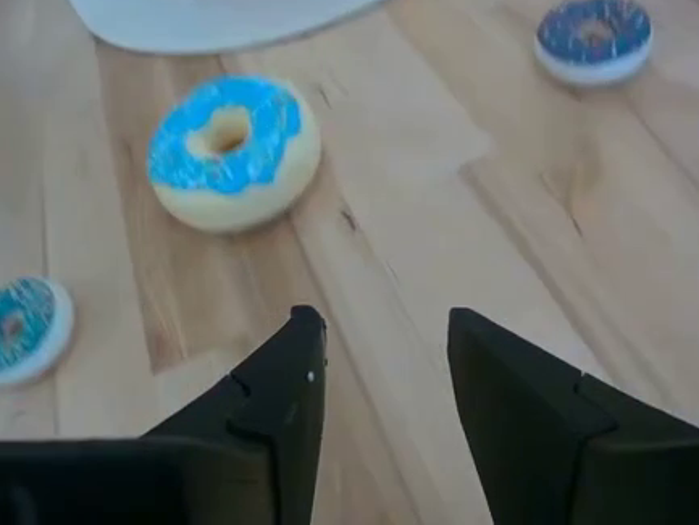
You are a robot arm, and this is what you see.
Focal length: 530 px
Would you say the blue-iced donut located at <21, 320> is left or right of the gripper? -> left
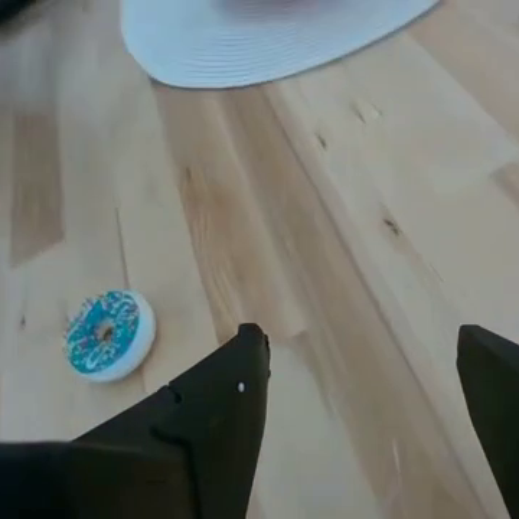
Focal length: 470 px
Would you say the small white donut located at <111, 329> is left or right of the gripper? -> left
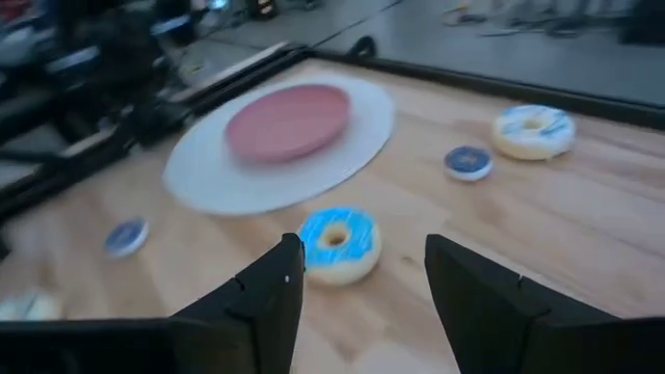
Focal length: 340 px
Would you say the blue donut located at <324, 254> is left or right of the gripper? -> left
